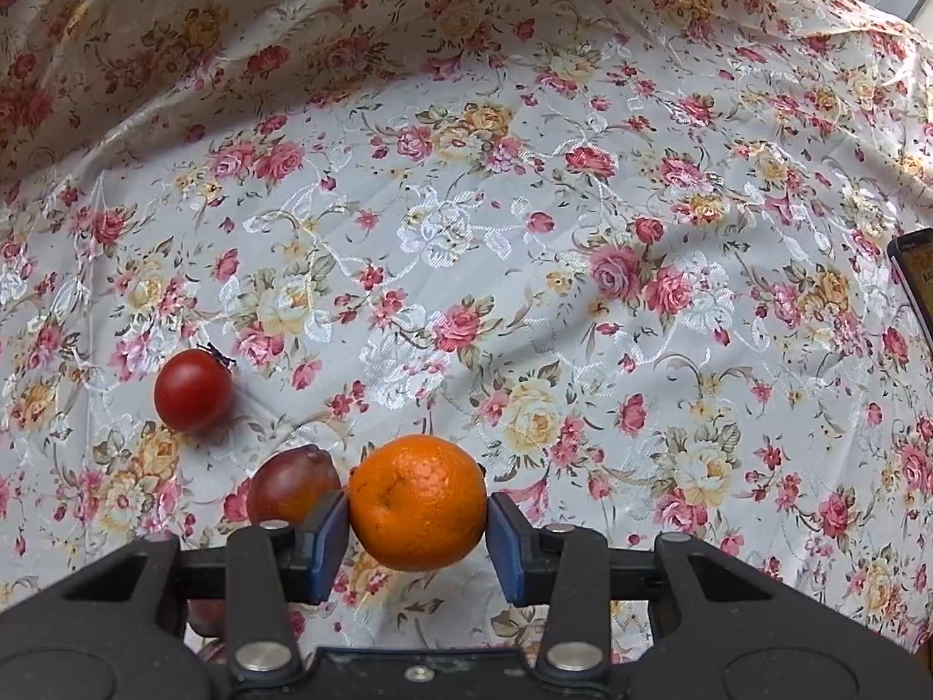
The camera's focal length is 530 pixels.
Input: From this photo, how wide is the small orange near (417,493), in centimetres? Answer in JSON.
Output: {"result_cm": 3.3}
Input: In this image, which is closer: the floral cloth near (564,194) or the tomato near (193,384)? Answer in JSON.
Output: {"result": "tomato"}
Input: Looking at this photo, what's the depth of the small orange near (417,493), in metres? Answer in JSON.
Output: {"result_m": 0.119}
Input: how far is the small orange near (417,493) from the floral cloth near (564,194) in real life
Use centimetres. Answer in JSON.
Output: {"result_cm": 19.0}
